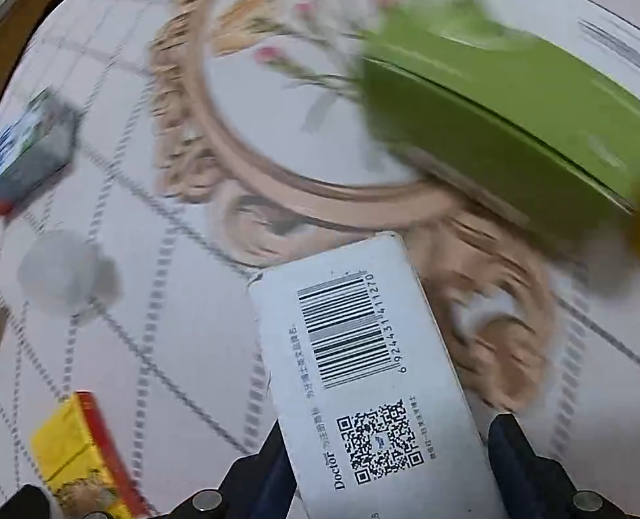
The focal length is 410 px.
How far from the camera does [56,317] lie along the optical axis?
0.633 ft

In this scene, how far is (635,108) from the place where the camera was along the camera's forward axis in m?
0.080

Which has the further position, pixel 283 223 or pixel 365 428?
pixel 283 223

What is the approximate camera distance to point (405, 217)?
0.148 meters

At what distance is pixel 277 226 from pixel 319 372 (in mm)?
82

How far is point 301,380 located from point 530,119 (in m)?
0.085

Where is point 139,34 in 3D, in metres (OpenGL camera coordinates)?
(-0.137, 0.165, -0.241)

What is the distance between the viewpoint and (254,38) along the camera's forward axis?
19.9 centimetres

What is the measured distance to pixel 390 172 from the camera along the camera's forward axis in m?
0.155

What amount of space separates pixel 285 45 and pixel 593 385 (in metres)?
0.209

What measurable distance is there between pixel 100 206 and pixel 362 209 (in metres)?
0.146

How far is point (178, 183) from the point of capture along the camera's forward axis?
0.185m

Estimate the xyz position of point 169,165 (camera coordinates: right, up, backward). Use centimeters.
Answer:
(-7.6, 4.8, -19.0)

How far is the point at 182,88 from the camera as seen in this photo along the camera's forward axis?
0.670 ft

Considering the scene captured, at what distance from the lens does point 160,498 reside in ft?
0.486

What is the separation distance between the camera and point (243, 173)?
174mm

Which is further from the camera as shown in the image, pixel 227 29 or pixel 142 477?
pixel 227 29

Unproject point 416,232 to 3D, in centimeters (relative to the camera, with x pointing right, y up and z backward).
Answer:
(3.5, 1.0, -14.5)

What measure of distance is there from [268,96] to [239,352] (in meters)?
0.118

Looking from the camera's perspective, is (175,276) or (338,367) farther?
(175,276)

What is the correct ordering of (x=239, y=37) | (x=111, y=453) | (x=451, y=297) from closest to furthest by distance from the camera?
1. (x=451, y=297)
2. (x=111, y=453)
3. (x=239, y=37)

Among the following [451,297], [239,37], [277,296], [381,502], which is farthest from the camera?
[239,37]

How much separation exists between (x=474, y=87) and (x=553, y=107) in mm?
21
